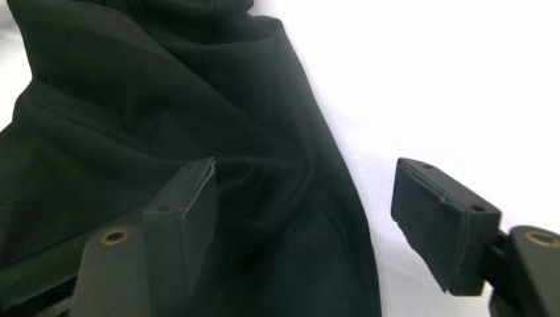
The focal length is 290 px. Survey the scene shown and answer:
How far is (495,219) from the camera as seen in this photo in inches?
2.72

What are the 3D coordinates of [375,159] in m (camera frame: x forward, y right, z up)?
(0.152, 0.052, 0.000)

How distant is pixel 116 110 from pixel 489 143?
21.1 cm

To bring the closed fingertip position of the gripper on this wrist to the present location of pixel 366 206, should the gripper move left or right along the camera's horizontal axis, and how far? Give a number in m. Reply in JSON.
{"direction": "right", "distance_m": 0.029}

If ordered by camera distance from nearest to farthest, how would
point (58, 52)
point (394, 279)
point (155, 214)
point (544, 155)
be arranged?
point (155, 214) < point (394, 279) < point (544, 155) < point (58, 52)

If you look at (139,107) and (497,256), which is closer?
(497,256)

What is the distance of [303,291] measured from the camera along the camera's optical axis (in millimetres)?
103

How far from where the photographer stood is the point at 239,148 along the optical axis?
0.531 ft

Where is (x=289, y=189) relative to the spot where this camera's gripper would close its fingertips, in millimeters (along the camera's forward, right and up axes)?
(27, -4, -6)

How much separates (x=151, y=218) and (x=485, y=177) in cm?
15.3

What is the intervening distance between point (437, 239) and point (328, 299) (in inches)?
1.64

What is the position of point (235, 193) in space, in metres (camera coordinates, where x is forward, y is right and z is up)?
(0.133, -0.020, -0.016)

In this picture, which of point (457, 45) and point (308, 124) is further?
point (457, 45)

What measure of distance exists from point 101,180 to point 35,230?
3.5cm

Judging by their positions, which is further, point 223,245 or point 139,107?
point 139,107

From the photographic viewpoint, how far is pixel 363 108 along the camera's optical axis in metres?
0.171

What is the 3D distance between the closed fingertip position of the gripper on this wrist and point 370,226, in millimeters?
35

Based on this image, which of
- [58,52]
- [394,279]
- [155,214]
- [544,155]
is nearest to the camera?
[155,214]

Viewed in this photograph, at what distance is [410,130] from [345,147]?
0.130ft

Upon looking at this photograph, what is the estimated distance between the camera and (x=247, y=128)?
0.542 ft

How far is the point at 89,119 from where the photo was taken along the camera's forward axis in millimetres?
169

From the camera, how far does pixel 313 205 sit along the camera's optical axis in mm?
134

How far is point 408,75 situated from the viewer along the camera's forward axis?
183 millimetres

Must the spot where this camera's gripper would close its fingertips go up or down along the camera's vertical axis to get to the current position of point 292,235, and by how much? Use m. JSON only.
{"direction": "down", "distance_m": 0.024}

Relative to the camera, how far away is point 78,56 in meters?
0.173

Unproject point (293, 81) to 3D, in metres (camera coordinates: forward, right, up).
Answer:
(0.176, 0.009, 0.048)

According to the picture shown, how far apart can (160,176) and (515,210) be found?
0.172 metres
